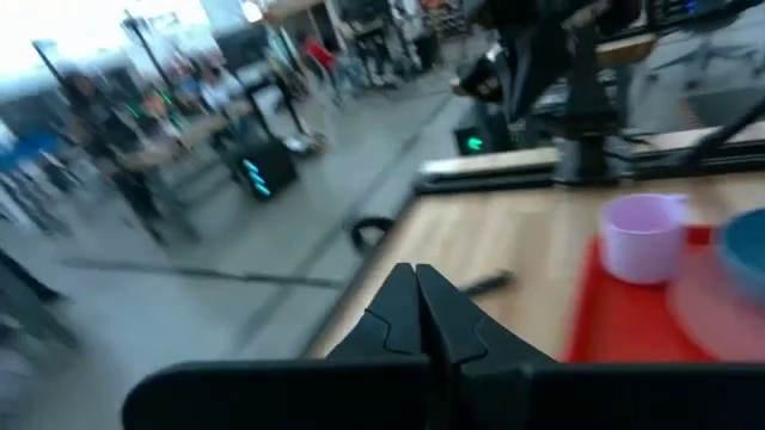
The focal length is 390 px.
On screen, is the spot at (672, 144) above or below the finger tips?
The spot at (672, 144) appears above the finger tips in the picture.
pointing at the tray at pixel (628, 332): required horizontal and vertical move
The horizontal and vertical correction to target the tray at pixel (628, 332) is 0.269 m right and 0.220 m down.
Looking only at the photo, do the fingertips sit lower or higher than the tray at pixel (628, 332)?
In the photo, the fingertips appear higher than the tray at pixel (628, 332).
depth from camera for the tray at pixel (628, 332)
The tray at pixel (628, 332) is at a depth of 0.442 m.
